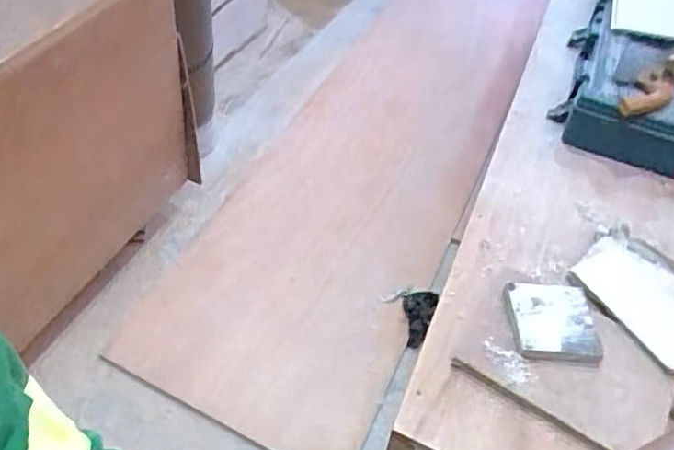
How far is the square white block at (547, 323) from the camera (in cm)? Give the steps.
Opposite edges: (510, 323), (596, 324)
Actual span ≈ 12.3 cm
Span in the image = √((596 - 510)² + (324 - 323)²) = 86 px
Focal length ≈ 640 px
Depth = focal length · actual span / span in the image = 640 · 12.3 / 86 = 91.5 cm
